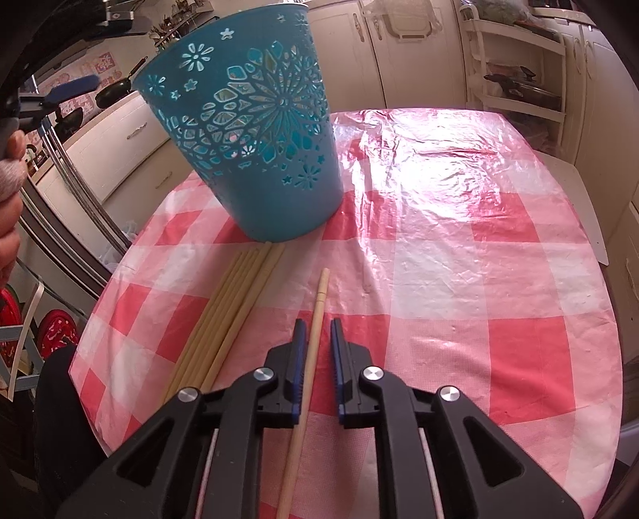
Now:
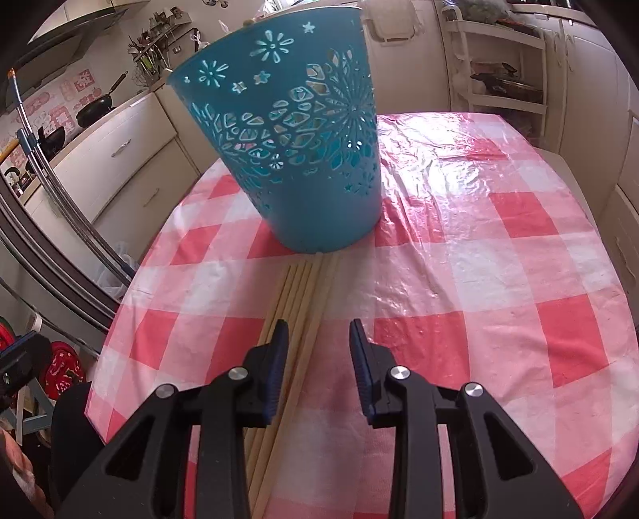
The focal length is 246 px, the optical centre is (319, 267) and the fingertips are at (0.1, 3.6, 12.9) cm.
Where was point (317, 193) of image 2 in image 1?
[256, 184]
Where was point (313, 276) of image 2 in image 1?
[257, 264]
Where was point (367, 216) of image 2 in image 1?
[318, 209]
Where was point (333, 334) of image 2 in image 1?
[259, 321]
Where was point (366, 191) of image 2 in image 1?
[310, 184]
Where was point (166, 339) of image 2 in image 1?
[137, 310]
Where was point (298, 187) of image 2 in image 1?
[237, 179]
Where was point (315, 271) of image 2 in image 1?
[260, 259]
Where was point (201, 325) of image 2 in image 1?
[165, 300]
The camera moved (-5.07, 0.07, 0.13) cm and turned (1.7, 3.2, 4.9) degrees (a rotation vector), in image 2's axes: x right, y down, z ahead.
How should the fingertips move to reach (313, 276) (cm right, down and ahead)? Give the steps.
In image 1: (257, 264)
Lens distortion: small
With the camera's turn undone = (257, 264) rotated by (-1.7, -3.2, -4.9) degrees = (242, 277)
Parallax in x = 242 - 313 = -71 px
Pixels from centre = 242 - 319 = -77 px
Depth = (focal length × move right - pixels from centre × move ahead) / parallax = (246 × (-5.07) - (-77) × 0.13) / (-71) = (-1247.22 - (-10.01)) / (-71) = -1237.21 / (-71) = 17.4 cm
Right of the camera = (x - centre x) × depth / focal length = (313 - 319) × 17.4 / 246 = -0.4 cm
Down from the camera = (y - centre y) × depth / focal length = (276 - 267) × 17.4 / 246 = 0.6 cm
Offset = (right, down, depth) - fingertips = (-0.4, 0.6, 17.4) - (0.1, 3.6, 12.9) = (-0.5, -3.0, 4.5) cm
Is that point where the fingertips would close? no
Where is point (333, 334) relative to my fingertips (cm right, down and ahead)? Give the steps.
In image 1: (259, 321)
Lens distortion: small
With the camera's turn undone = (259, 321) rotated by (-1.7, -3.2, -4.9) degrees = (249, 335)
Parallax in x = 249 - 333 = -84 px
Pixels from centre = 249 - 319 = -70 px
Depth = (focal length × move right - pixels from centre × move ahead) / parallax = (246 × (-5.07) - (-70) × 0.13) / (-84) = (-1247.22 - (-9.1)) / (-84) = -1238.12 / (-84) = 14.7 cm
Right of the camera ≈ 0.9 cm
Down from the camera ≈ 4.2 cm
Offset = (right, down, depth) - fingertips = (0.9, 4.2, 14.7) - (0.1, 3.6, 12.9) = (0.8, 0.6, 1.8) cm
Is that point where the fingertips would close? no
